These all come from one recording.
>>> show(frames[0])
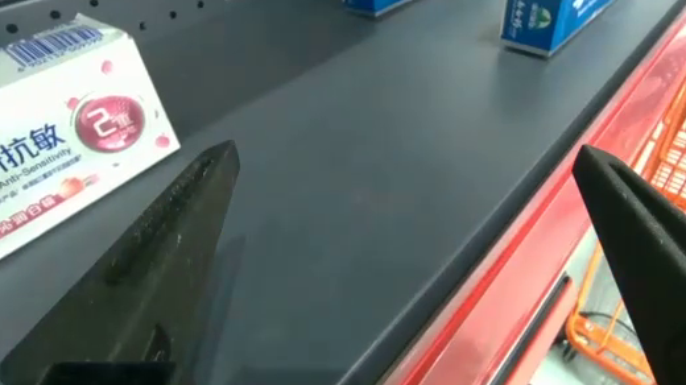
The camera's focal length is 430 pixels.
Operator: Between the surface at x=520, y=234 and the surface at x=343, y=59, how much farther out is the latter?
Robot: 102 mm
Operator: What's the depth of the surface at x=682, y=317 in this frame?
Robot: 79 mm
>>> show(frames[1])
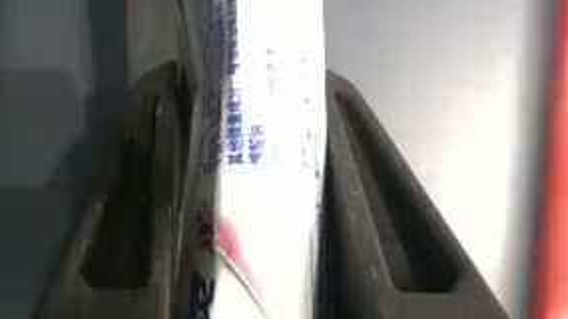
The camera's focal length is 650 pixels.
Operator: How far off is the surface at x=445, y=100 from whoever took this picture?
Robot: 182 mm
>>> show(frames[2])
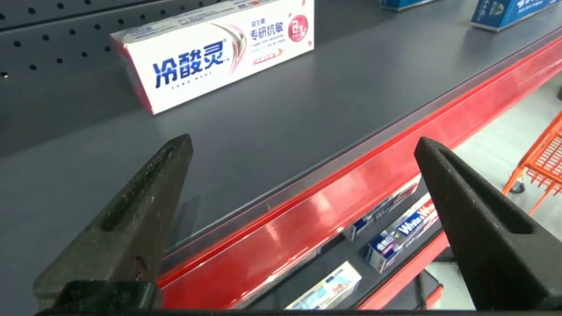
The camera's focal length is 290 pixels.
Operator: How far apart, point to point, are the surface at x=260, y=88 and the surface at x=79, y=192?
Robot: 164 mm
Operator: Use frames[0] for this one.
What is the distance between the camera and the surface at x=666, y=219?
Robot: 92 mm
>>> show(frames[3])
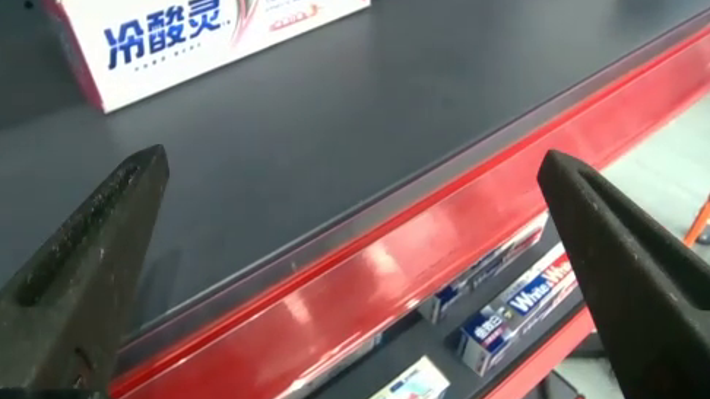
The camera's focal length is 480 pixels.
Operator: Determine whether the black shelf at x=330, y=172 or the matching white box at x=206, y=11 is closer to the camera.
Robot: the black shelf
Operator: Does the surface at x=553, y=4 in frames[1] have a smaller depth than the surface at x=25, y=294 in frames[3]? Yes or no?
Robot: no
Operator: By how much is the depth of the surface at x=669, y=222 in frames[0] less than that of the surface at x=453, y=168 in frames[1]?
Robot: 92 mm
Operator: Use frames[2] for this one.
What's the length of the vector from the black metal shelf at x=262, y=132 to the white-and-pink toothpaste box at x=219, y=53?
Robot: 89 mm
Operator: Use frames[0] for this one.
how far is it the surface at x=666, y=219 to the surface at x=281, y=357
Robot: 113 mm
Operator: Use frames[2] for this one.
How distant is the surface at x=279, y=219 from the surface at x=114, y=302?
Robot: 118 mm
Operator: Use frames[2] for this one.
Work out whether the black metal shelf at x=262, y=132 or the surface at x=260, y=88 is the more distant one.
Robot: the surface at x=260, y=88
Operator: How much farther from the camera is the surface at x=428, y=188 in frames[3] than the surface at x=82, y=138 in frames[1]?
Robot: 36 mm
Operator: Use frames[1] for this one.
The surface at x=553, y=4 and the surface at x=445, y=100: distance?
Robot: 42 mm
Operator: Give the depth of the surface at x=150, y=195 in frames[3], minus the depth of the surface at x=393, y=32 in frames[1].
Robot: -61 mm
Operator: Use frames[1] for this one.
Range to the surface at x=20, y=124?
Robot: 166 mm
